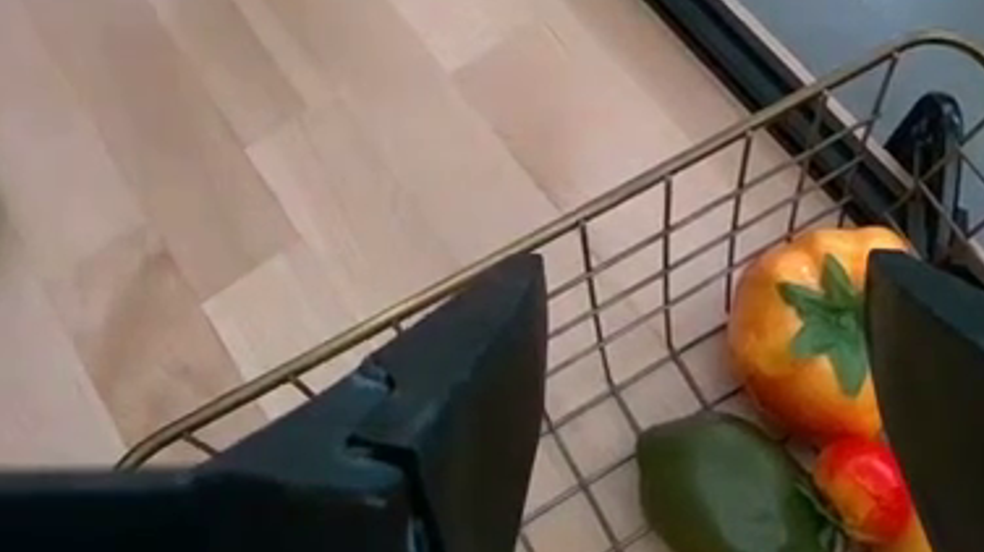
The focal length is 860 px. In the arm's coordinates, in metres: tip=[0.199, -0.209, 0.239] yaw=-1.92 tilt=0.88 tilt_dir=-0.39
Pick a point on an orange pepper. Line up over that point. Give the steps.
Orange pepper: at (809, 333)
Going straight down, the gripper lands at: (617, 531)
Gap right in the image: about 0.063 m
Gap up in the image: about 0.058 m
Image right, in the arm's axes = (cos(yaw), sin(yaw)) = (cos(-1.92), sin(-1.92)) = (-0.342, -0.940)
Image up, in the arm's axes = (-sin(yaw), cos(yaw)) = (0.940, -0.342)
Move = gap right * image right + gap up * image up = 0.063 * (-0.342, -0.940) + 0.058 * (0.940, -0.342) = (0.033, -0.079) m
Goal = tip + move = (0.199, -0.209) + (0.033, -0.079) = (0.232, -0.288) m
Length of the move = sqrt(0.033^2 + (-0.079)^2) = 0.086 m
Lined up already (within 0.02 m)? 0.086 >= 0.02, so no
